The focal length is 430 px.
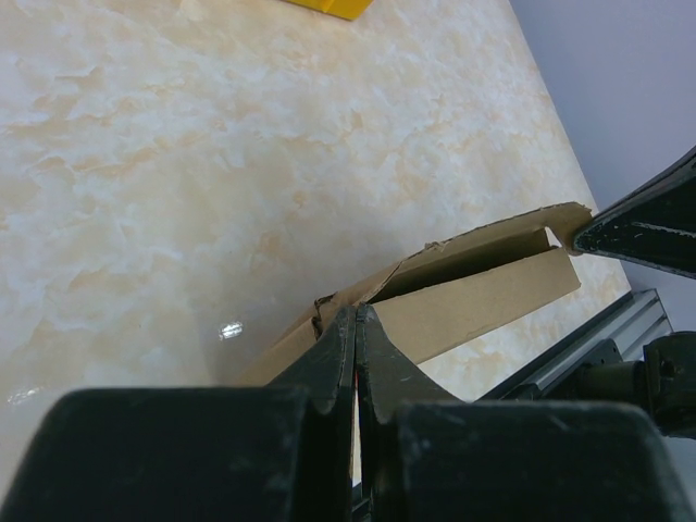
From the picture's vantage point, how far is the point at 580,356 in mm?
487

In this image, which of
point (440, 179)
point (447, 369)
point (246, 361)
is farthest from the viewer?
point (440, 179)

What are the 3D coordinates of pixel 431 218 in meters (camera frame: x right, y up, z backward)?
(0.076, 0.043, -0.414)

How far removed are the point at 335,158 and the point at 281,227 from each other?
0.090 metres

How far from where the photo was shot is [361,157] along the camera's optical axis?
0.383 meters

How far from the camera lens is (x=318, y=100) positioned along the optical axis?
14.67 inches

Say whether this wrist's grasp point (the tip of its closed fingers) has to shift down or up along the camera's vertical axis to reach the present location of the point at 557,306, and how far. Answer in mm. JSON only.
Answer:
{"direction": "down", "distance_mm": 34}

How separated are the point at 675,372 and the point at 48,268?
482 mm

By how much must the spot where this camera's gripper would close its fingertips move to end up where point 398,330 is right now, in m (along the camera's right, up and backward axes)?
(0.018, -0.009, -0.028)

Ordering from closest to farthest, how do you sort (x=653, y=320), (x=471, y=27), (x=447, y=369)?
1. (x=447, y=369)
2. (x=471, y=27)
3. (x=653, y=320)

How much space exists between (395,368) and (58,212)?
0.757ft

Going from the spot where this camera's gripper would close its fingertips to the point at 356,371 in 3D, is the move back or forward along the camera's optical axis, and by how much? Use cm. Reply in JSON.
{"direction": "back", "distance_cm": 5.8}

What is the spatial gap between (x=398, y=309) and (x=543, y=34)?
72.2 cm

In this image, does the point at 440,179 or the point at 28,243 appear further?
the point at 440,179

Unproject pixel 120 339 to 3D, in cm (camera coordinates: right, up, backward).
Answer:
(-12.9, -4.3, -23.4)

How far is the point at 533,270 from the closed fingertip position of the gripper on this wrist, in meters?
0.139

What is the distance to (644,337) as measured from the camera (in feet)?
1.980

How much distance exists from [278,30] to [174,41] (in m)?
0.100

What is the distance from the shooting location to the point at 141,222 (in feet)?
0.847

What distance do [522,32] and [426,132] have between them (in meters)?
0.377

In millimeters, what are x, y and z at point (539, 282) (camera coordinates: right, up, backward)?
(107, -12, -243)

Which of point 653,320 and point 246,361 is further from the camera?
point 653,320

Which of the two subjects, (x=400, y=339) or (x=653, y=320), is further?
(x=653, y=320)

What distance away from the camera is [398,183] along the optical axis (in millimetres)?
402

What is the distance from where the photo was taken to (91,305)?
0.757 feet

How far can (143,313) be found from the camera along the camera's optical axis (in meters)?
0.244

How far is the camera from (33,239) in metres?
0.224
